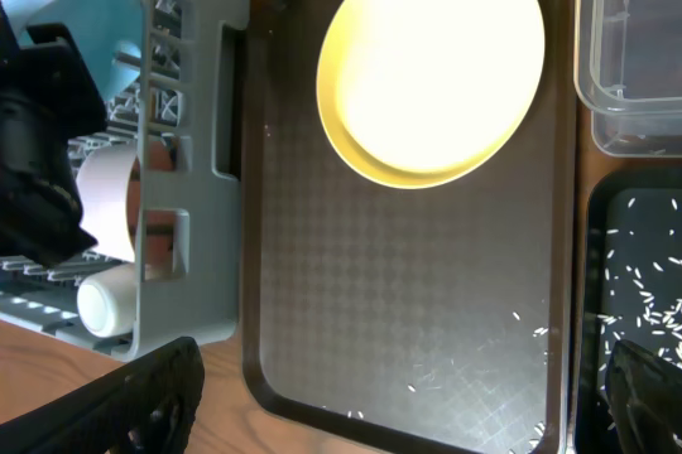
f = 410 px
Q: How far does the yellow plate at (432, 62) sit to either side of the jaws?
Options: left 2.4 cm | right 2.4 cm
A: right 2.4 cm
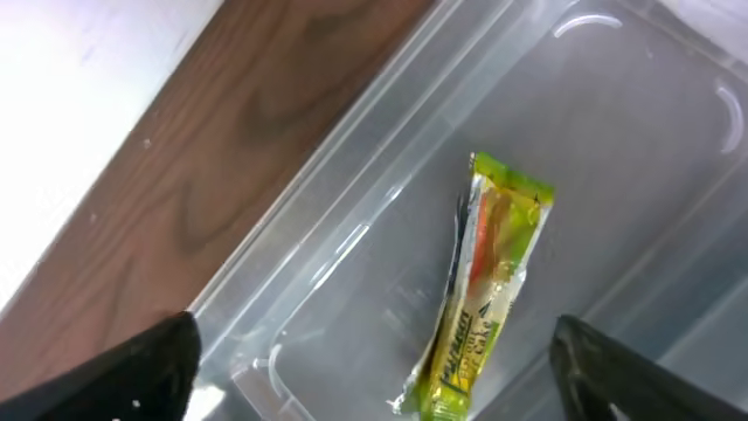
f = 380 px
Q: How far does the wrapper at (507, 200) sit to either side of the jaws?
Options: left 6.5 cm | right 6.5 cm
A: right 6.5 cm
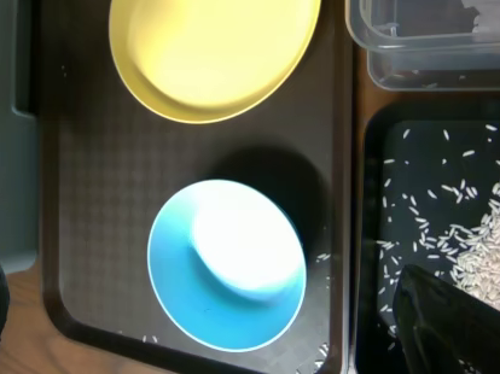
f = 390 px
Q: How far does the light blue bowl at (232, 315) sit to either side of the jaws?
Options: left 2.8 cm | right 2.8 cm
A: right 2.8 cm
